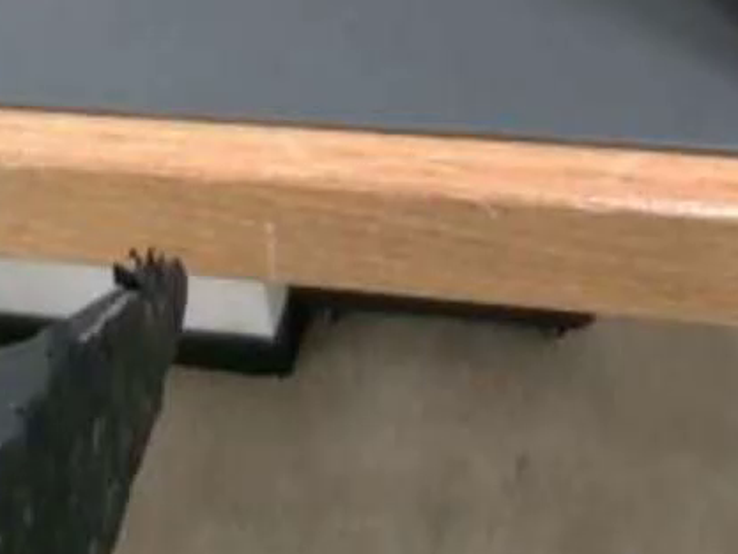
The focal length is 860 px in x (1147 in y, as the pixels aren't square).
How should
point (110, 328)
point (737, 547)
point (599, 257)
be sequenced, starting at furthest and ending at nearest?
point (737, 547) → point (599, 257) → point (110, 328)

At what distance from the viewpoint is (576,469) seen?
1.08m

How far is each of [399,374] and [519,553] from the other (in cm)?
27.0

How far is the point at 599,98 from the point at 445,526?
897mm

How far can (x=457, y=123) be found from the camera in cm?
19.8

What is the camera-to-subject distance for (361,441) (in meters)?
1.14

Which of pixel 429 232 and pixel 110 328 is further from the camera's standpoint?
pixel 429 232

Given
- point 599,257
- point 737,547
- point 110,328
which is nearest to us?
point 110,328

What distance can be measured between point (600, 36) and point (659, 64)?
0.053ft

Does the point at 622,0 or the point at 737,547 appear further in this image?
the point at 737,547

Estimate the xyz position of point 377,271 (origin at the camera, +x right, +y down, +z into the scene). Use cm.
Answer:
(0.3, -0.1, 20.1)

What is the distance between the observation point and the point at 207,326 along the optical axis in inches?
48.51

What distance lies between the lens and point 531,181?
183 millimetres

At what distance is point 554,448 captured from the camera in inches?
43.23

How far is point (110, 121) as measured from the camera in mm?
219

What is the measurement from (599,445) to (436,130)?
960 mm

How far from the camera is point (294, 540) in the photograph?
107.0cm

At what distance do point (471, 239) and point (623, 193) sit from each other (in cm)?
3.4

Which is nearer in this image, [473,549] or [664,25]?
[664,25]

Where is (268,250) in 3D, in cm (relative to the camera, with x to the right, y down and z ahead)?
(-2.3, -0.5, 20.7)

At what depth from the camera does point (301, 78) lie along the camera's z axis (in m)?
0.22

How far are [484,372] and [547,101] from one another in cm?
100.8

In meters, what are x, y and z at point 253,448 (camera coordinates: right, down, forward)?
(-0.147, 0.169, 1.154)
